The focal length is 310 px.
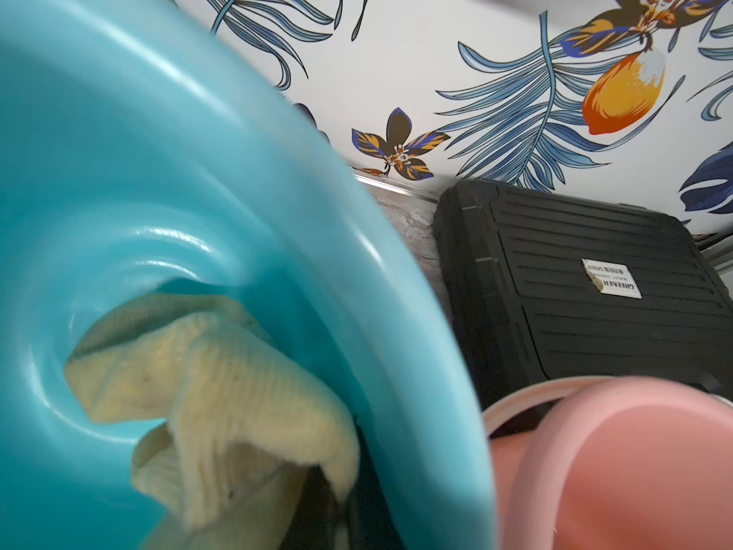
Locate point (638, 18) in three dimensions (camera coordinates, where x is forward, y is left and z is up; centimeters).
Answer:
(30.3, -25.2, 22.3)

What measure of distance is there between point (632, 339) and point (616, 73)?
0.857 ft

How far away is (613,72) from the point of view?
13.49 inches

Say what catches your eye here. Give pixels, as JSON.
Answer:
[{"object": "cloth", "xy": [212, 380]}]

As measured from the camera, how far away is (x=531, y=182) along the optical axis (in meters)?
0.469

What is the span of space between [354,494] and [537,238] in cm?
37.4

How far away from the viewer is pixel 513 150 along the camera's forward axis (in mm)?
429

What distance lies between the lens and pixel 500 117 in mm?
393

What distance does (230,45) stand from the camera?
1.153 ft

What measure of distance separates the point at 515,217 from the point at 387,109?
0.201 meters

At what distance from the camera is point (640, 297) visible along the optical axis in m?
0.376

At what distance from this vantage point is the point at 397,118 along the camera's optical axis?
0.404 m

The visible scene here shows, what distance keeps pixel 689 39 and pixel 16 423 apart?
21.06 inches

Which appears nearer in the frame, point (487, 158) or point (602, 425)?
point (602, 425)

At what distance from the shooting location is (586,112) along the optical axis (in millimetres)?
379

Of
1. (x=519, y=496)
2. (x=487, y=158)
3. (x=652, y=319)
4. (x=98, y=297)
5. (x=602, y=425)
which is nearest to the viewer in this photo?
(x=98, y=297)

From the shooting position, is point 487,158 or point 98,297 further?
point 487,158

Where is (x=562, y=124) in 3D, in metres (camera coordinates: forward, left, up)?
(0.392, -0.238, 0.172)
